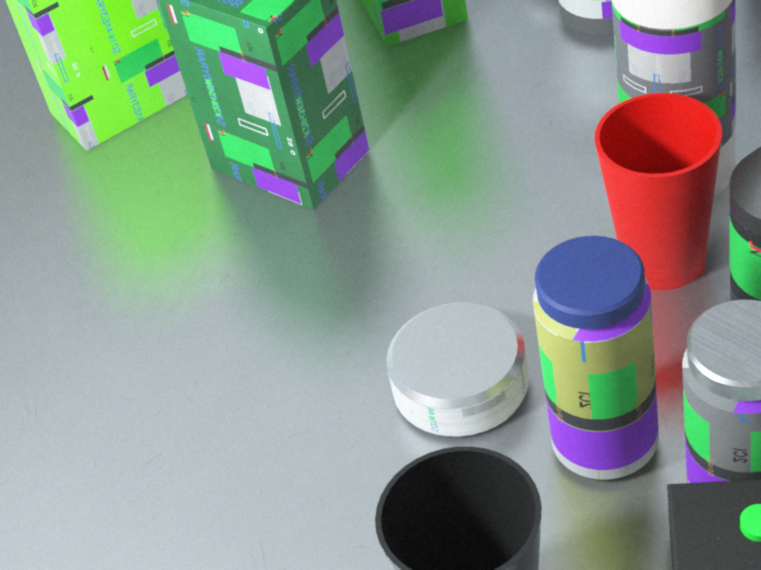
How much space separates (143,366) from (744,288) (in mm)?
389

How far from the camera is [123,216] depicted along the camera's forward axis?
1.178m

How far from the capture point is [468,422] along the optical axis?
978mm

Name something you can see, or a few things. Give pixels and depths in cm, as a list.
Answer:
- jar (597, 355): 86.7 cm
- cup (663, 200): 97.7 cm

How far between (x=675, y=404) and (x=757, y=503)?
127 millimetres

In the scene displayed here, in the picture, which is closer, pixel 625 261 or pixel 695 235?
pixel 625 261

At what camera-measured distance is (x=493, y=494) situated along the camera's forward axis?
864mm

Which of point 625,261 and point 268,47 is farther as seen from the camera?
point 268,47

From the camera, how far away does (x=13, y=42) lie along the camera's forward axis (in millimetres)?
1347

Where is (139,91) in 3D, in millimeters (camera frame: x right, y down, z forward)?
(-182, -146, 1233)

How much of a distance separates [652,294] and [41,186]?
46.5 centimetres

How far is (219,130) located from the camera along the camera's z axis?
3.783 feet

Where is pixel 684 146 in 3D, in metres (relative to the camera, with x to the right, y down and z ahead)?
(0.191, -0.087, 1.026)

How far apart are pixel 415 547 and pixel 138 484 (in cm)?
21.5

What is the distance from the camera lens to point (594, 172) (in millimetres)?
1132

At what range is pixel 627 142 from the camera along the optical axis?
3.368 feet

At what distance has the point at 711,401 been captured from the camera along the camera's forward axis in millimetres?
847

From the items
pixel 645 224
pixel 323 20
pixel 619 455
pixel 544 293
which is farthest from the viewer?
pixel 323 20
